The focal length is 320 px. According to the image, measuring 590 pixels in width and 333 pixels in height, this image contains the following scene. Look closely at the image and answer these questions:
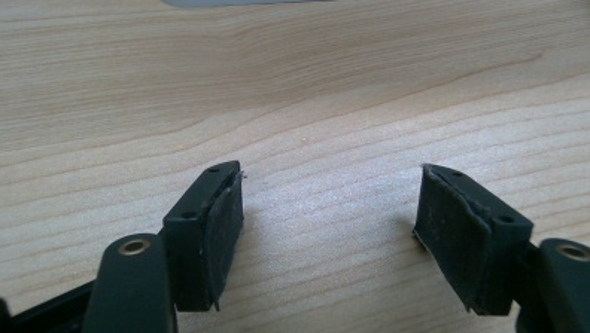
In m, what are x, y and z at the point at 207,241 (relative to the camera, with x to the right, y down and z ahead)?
(-0.018, 0.016, 0.068)

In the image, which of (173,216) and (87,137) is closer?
(173,216)

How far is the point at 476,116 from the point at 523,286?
87 millimetres

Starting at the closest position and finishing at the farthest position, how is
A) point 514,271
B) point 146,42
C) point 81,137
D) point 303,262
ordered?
point 514,271
point 303,262
point 81,137
point 146,42

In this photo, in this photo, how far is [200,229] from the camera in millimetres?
67

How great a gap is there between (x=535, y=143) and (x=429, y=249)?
70 mm

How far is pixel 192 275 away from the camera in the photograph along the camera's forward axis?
0.07 meters

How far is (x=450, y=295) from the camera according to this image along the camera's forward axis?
9.8 cm

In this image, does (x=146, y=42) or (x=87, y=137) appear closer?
(x=87, y=137)

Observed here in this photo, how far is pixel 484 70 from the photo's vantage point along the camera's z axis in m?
0.15

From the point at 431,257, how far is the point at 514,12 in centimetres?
14.6

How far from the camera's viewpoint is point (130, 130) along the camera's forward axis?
5.10 inches

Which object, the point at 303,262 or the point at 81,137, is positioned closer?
the point at 303,262

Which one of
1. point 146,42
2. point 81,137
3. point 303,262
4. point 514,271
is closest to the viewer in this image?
point 514,271

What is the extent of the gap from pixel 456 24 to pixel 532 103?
0.06 m

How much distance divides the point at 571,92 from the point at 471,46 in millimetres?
47

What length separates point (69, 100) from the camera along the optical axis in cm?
13.7

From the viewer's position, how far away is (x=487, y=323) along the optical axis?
0.309 feet

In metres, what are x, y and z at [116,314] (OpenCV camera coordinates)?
(-0.027, 0.023, 0.049)

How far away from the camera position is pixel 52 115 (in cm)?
13.3

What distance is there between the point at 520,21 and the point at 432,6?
0.04 m

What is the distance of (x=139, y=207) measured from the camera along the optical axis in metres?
0.11

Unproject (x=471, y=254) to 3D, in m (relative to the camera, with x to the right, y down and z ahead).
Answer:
(0.039, 0.020, 0.070)
